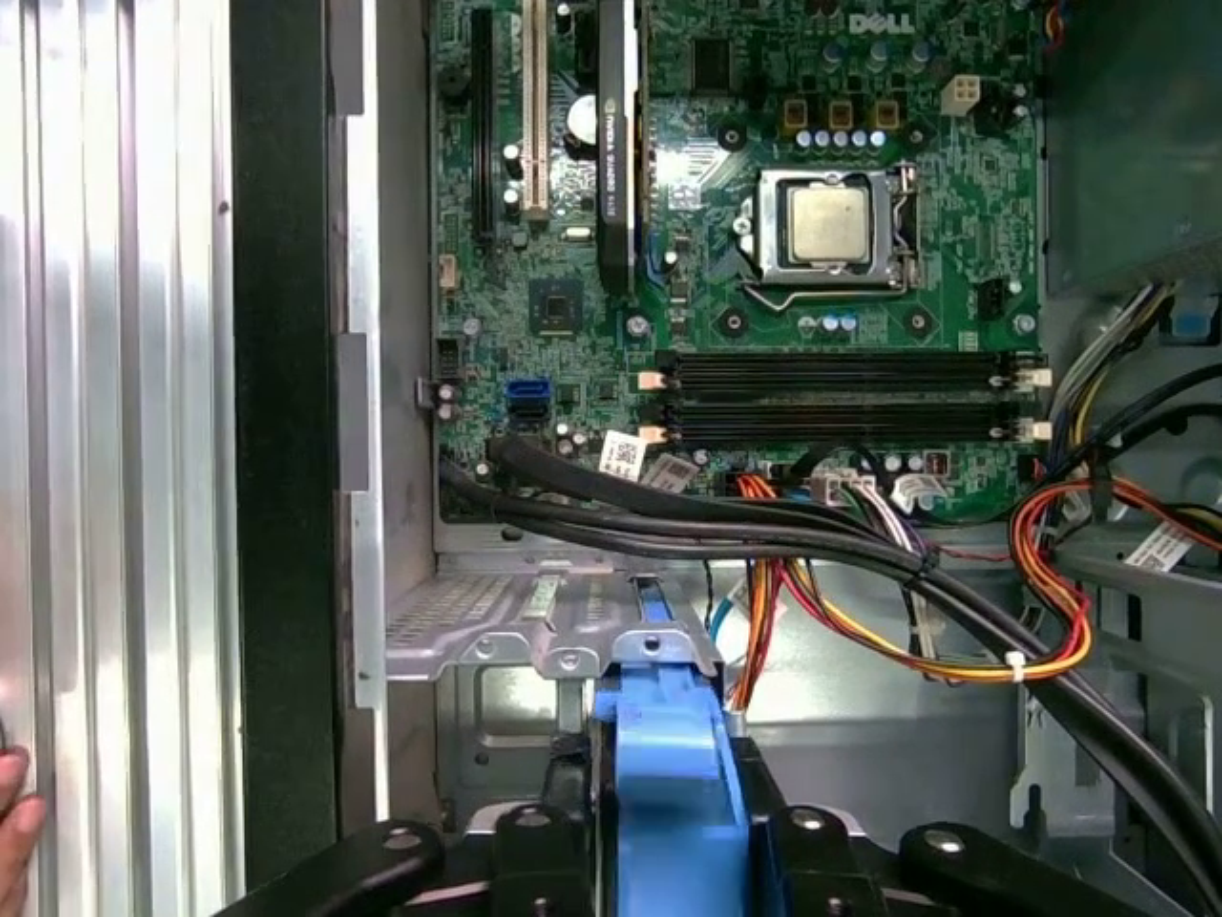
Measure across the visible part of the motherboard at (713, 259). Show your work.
Physical size ≈ 24.6 cm
Endpoints: (434, 259), (1037, 259)
Size in pixels = 1037 − 434 = 603 px
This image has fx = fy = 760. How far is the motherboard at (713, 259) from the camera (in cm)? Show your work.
Depth = focal length × physical size / size in pixels = 760 × 24.6 / 603 = 31.0 cm
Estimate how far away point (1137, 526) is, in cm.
29.0
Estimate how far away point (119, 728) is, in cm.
32.7
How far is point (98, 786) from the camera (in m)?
0.327
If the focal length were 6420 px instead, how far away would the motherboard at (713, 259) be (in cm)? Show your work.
Depth = focal length × physical size / size in pixels = 6420 × 24.6 / 603 = 261.9 cm
